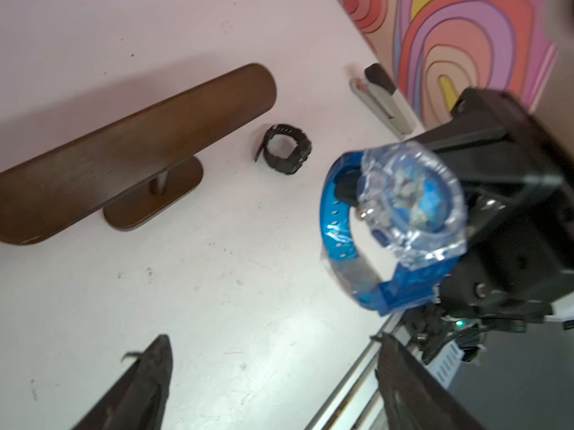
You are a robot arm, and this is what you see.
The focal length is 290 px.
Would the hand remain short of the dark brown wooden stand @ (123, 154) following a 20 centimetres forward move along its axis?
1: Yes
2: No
2
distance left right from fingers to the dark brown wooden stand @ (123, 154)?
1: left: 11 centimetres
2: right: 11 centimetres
1
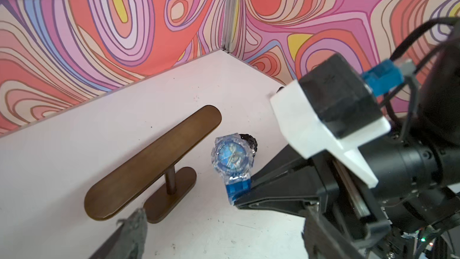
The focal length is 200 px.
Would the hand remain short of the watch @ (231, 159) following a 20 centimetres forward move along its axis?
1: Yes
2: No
2
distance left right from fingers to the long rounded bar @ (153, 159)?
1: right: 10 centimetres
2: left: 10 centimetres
2
